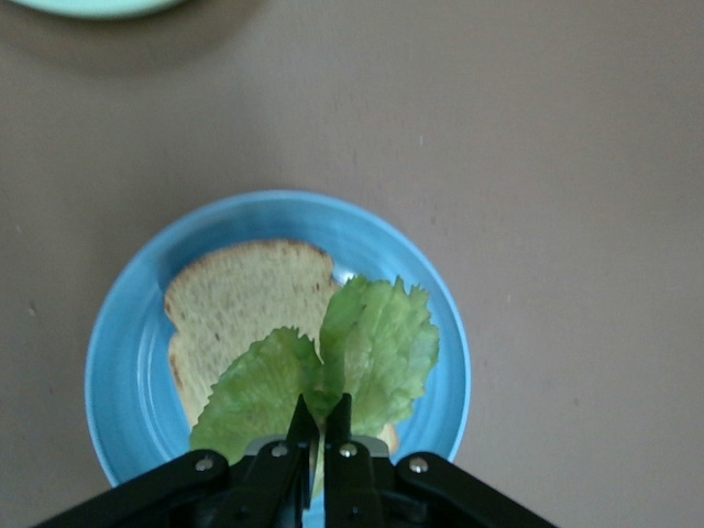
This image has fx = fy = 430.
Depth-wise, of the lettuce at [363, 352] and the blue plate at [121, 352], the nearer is the lettuce.
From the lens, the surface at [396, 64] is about 25 centimeters away.
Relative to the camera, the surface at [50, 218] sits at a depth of 23 centimeters.
